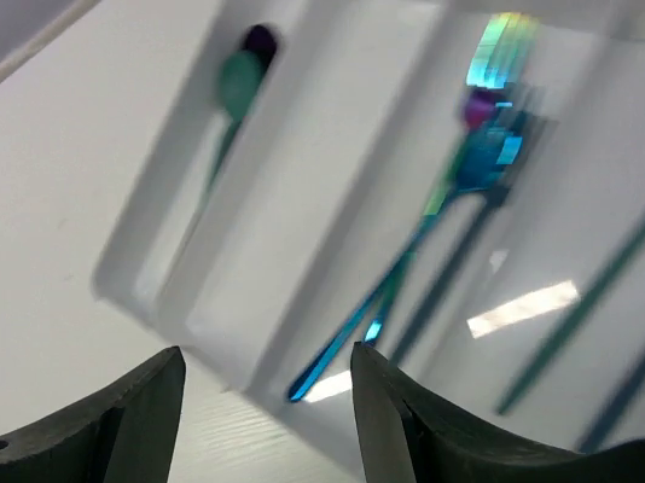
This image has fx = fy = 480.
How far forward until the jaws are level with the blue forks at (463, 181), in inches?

Roughly 5.1 in.

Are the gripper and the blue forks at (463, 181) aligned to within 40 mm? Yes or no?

No.

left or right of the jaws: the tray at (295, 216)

Right.

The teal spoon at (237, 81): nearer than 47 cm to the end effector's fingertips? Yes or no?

Yes.

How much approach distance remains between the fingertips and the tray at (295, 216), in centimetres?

Roughly 15.3 cm.

